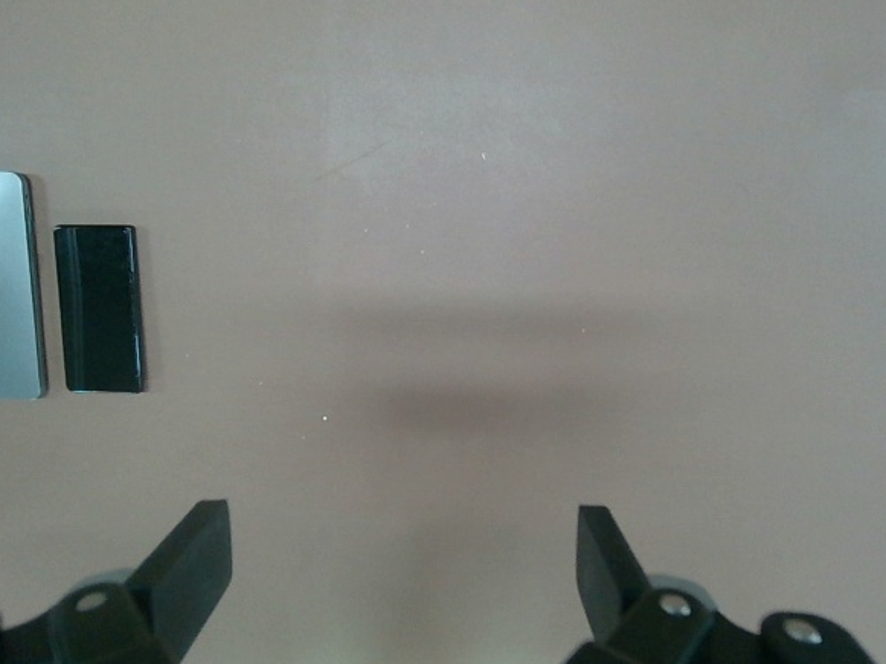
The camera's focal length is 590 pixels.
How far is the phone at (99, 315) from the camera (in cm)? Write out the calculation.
Actual span ~ 15.9 cm
Edges: (94, 224), (105, 392)
Span in the image = sqrt((105 - 94)**2 + (392 - 224)**2) = 168 px
Distance = focal length * actual span / span in the image = 590 * 15.9 / 168 = 55.8 cm
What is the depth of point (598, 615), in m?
0.126
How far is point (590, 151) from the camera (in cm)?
52.0
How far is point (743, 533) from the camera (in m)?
0.576
